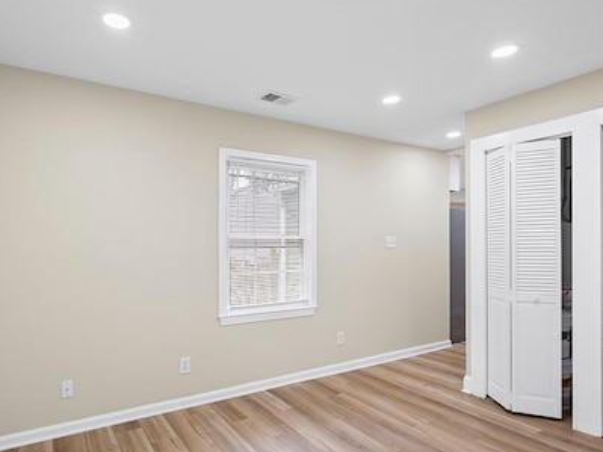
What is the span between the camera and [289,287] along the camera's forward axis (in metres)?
3.92

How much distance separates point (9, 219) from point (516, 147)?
12.2ft

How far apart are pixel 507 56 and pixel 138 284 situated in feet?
9.87

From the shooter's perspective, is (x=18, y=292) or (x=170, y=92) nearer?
(x=18, y=292)

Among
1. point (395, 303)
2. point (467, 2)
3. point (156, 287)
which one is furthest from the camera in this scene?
point (395, 303)

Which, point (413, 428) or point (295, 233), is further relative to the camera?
point (295, 233)

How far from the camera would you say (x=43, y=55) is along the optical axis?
2.33 meters

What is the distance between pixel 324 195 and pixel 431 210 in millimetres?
1712

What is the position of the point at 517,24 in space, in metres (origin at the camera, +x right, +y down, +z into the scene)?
(1.17, -1.10, 2.33)

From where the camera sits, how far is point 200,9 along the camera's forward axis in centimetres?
201

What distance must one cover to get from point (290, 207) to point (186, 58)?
183 centimetres

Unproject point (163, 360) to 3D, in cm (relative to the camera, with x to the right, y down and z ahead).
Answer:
(-111, 107, 296)

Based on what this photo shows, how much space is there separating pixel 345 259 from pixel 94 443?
9.14 ft

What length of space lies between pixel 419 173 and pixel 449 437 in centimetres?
310

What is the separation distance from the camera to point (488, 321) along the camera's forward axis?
3.41 metres

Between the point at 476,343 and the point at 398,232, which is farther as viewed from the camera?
the point at 398,232

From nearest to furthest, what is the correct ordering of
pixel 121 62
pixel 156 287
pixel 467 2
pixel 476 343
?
pixel 467 2 → pixel 121 62 → pixel 156 287 → pixel 476 343

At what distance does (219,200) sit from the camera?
3323mm

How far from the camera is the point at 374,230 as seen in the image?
14.6 feet

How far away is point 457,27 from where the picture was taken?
2330 millimetres

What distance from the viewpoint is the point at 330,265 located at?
4.07m

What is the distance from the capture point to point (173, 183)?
3.08 m

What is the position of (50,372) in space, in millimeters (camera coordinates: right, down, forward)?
(-1727, 1007, 2462)
